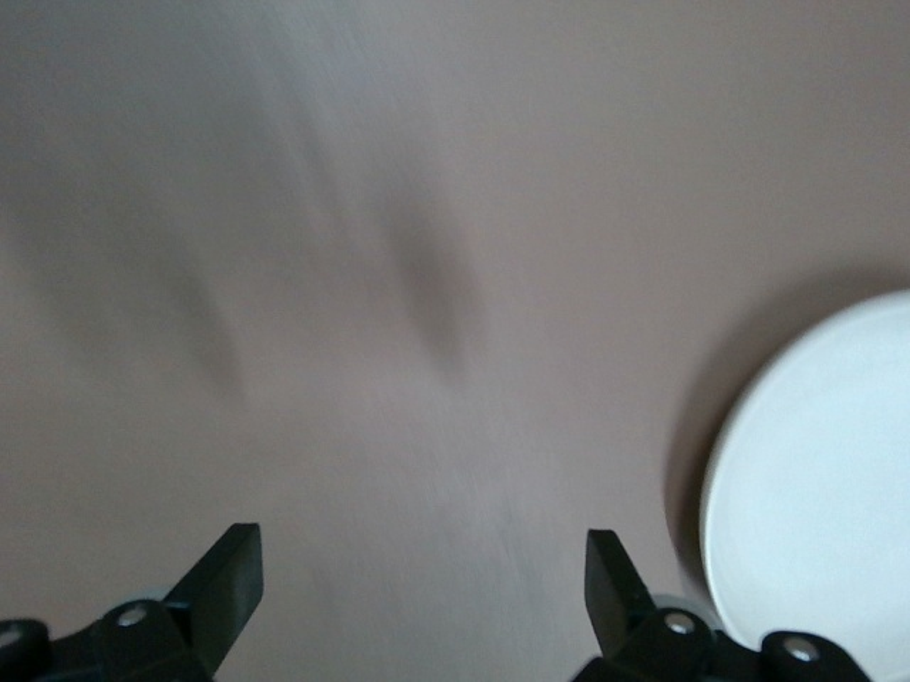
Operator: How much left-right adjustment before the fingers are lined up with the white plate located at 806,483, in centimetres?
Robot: Right 18.5 centimetres.
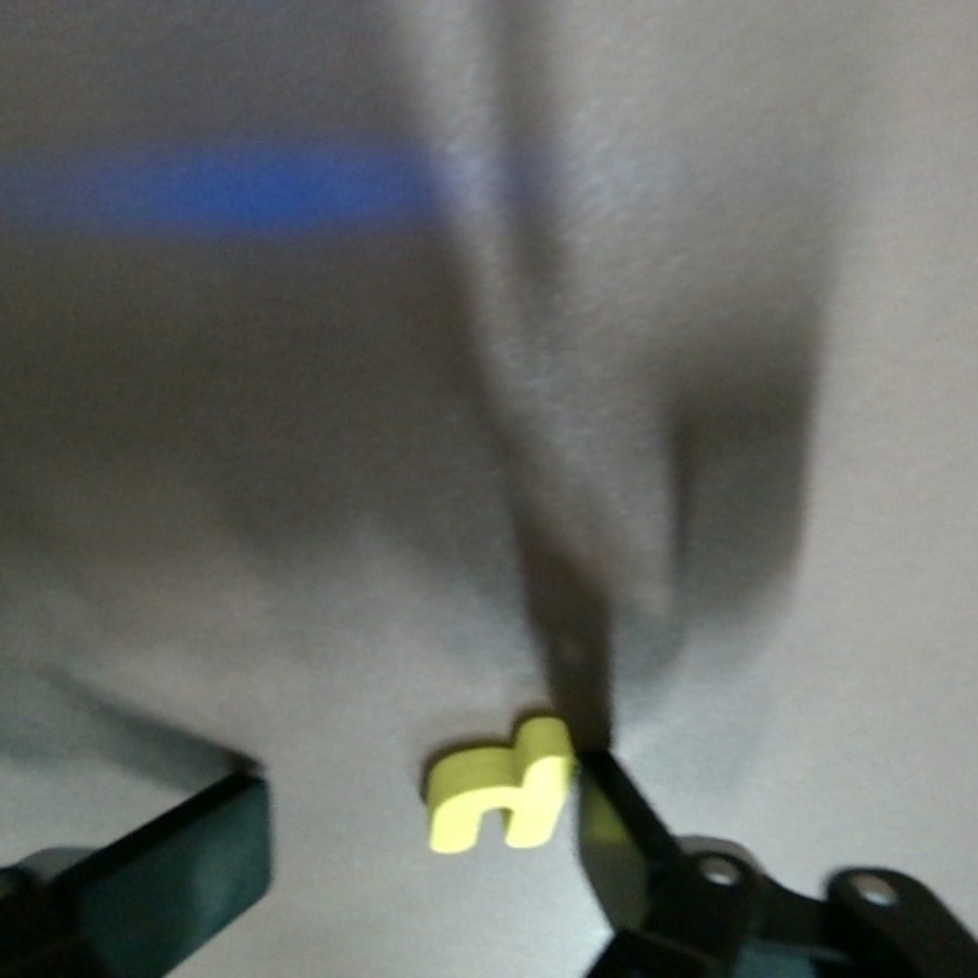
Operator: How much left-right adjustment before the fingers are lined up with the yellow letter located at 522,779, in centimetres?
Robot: Right 1.9 centimetres.
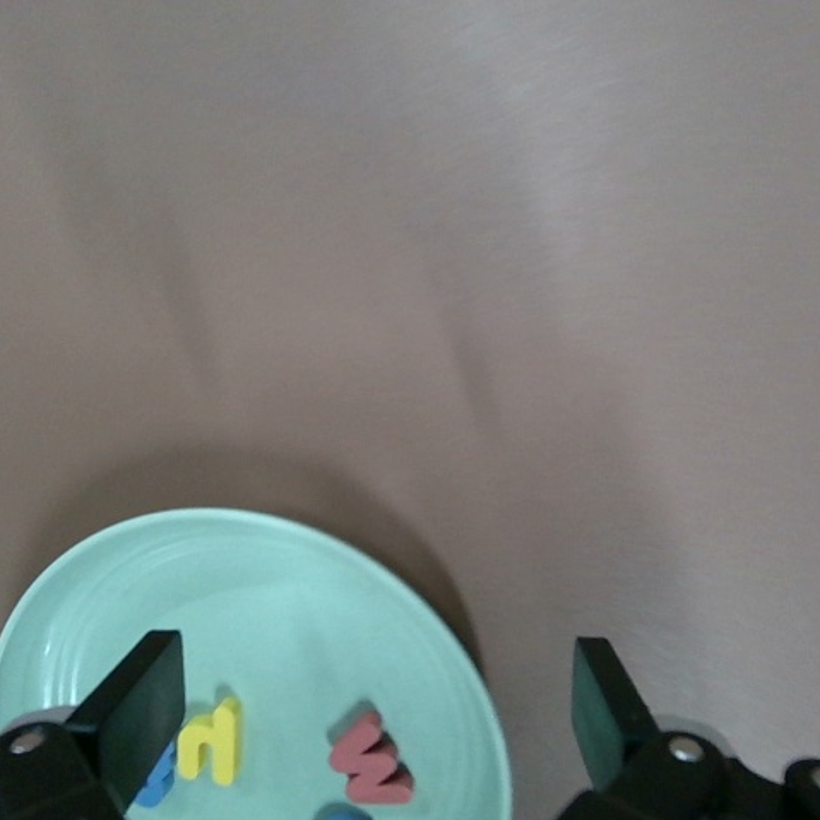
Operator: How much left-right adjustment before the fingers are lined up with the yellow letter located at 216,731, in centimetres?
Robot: Left 7.0 centimetres.
